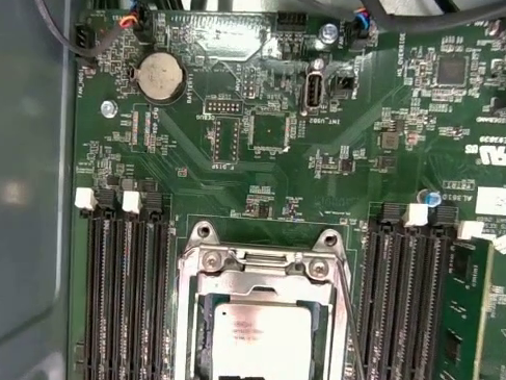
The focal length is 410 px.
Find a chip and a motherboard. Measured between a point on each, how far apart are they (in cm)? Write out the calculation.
Chip: pixel (451, 74), depth ≈ 17.0 cm
Motherboard: pixel (277, 166), depth ≈ 18.0 cm
Gap across the image ≈ 8.0 cm
Depth gap = 18.0 − 17.0 = 1.0 cm
Total distance = √(gap across the image² + depth gap²) = √(8.0² + 1.0²) = 8.1 cm
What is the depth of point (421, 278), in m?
0.174
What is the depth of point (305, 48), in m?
0.175
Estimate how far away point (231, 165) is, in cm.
18.2
